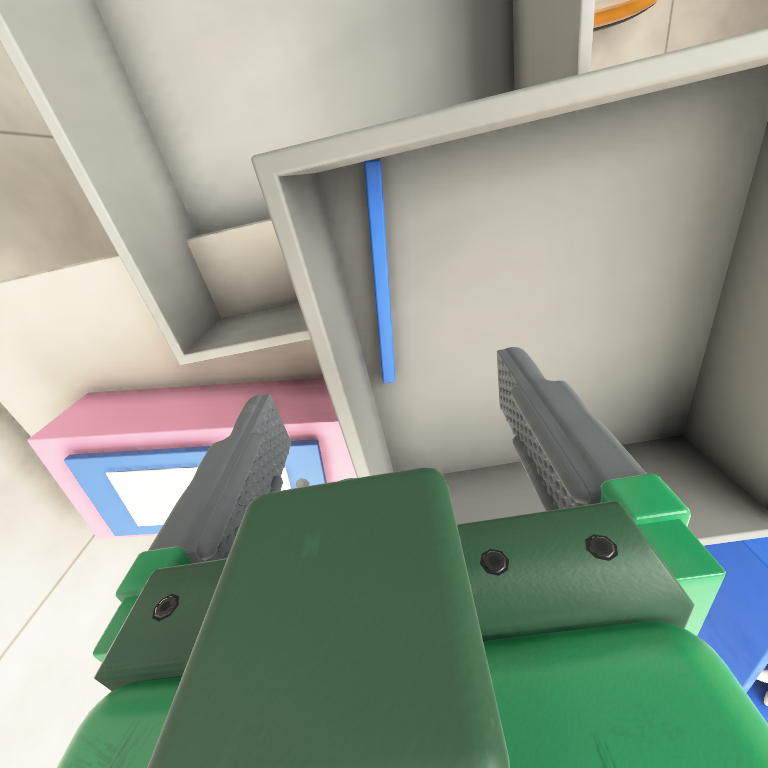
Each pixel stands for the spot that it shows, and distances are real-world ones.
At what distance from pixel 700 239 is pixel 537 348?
0.486 ft

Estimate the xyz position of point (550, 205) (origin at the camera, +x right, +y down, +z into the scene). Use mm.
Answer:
(129, -138, 282)

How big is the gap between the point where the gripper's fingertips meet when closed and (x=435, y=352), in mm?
195

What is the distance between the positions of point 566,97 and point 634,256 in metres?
0.200

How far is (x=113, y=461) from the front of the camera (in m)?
0.401

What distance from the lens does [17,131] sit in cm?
61.9

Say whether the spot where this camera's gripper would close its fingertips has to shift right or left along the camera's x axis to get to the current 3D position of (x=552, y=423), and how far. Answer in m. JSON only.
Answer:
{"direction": "right", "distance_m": 0.047}

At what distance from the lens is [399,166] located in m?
0.267

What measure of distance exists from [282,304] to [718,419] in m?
0.464

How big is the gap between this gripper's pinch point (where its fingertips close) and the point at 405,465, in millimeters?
273

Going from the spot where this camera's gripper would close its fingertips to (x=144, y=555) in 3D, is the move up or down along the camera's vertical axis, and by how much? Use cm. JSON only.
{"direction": "down", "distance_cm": 3.6}

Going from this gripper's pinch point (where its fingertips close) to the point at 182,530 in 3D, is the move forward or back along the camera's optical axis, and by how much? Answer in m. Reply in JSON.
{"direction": "back", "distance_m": 0.062}

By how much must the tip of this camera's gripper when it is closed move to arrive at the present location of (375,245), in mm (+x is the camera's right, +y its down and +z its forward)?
(-8, -113, 123)

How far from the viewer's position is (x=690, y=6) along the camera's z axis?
87.6cm

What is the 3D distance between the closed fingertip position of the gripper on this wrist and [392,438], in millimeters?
244

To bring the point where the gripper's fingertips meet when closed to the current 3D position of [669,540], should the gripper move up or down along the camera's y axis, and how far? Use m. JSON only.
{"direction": "down", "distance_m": 0.023}

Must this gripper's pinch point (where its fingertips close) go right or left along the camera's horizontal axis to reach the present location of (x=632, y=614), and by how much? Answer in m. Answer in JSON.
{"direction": "right", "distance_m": 0.034}

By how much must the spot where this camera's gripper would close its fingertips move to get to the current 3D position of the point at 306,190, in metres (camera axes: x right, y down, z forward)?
(-0.048, -0.124, 0.064)

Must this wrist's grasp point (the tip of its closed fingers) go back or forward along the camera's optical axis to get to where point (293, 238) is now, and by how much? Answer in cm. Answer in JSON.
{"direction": "forward", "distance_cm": 2.0}

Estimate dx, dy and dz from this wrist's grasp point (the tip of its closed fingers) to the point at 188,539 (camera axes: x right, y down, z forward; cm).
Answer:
(-5.2, 3.4, -6.4)
